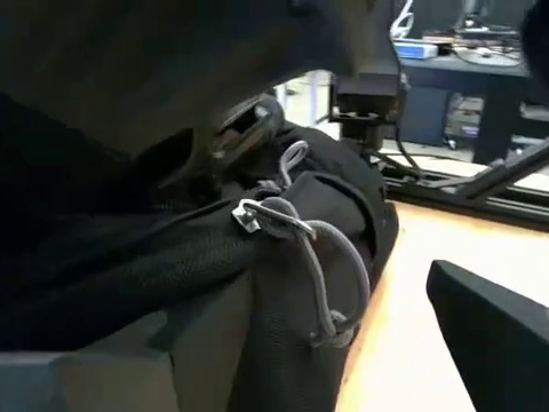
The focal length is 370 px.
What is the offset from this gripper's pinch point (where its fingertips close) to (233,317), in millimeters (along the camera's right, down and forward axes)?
(-29, 6, -19)

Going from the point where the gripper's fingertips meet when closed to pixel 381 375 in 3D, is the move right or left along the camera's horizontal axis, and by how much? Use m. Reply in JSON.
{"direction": "right", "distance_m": 0.047}

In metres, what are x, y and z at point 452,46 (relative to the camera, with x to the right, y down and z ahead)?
(0.423, -0.380, 0.845)

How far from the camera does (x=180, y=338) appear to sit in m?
0.06

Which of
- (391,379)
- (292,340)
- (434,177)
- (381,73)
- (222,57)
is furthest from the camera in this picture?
(434,177)

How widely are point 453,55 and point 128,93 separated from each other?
93.6cm

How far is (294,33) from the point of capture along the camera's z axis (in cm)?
6.1

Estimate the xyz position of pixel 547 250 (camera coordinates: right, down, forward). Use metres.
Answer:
(0.266, 0.043, 0.336)

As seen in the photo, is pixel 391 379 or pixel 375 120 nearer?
pixel 391 379

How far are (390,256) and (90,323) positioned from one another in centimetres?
28.8

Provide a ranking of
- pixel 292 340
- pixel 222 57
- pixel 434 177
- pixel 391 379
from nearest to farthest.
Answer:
pixel 222 57 → pixel 292 340 → pixel 391 379 → pixel 434 177

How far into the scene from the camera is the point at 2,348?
0.287ft

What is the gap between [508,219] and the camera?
1.239 feet

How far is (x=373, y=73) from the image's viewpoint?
1.233 feet

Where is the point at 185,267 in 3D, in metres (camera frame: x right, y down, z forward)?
(-0.021, 0.015, 0.092)

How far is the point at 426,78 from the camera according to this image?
2.525ft

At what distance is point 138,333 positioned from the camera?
0.07 meters

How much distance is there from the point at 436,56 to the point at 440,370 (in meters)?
0.79

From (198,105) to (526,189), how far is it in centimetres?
46.1

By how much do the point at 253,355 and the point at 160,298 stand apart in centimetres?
3.3

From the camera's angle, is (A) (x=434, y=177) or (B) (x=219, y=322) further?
(A) (x=434, y=177)

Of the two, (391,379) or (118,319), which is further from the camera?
(391,379)

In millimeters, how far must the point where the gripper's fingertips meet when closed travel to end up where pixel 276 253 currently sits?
20

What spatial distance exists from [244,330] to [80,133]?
61 mm

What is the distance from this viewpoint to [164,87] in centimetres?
6.3

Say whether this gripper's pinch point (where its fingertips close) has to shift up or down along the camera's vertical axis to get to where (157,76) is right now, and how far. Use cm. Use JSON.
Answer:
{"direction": "up", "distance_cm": 4.1}

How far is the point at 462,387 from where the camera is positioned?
0.698ft
